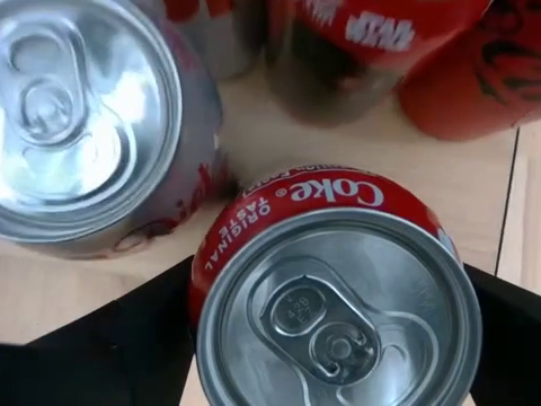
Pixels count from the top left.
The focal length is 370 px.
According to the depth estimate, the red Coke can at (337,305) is 7.3 cm from the camera.
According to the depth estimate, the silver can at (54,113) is 7.7 cm from the camera.
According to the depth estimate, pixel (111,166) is 7.8 cm from the camera.
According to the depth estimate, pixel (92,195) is 7.8 cm from the camera.
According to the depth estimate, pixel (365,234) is 7.4 cm from the camera.
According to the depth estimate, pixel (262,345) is 7.5 cm from the camera.
